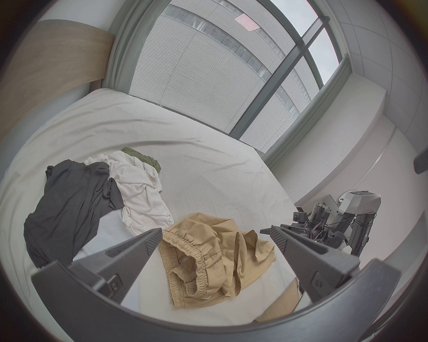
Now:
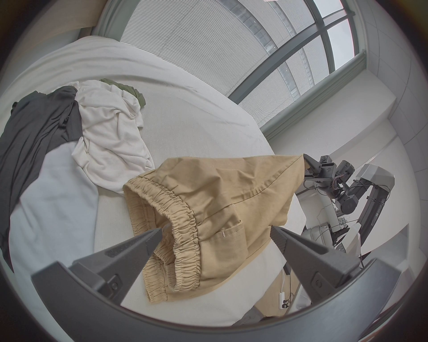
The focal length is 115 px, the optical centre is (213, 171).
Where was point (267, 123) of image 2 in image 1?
[271, 149]
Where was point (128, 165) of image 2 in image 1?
[157, 222]
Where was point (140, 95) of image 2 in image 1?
[156, 162]
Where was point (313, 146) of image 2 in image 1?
[317, 163]
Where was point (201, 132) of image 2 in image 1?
[205, 184]
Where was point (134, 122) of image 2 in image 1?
[156, 190]
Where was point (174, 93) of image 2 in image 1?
[181, 151]
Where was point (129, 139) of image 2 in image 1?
[155, 205]
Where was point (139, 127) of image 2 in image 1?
[159, 192]
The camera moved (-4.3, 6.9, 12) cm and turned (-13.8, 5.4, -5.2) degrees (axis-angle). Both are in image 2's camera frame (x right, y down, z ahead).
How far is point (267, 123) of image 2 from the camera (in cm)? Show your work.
Match in image 1: (271, 149)
Lens distortion: too large to triangulate
Depth ≈ 166.2 cm
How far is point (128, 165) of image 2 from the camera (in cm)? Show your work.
Match in image 1: (157, 222)
Lens distortion: too large to triangulate
Depth ≈ 18.1 cm
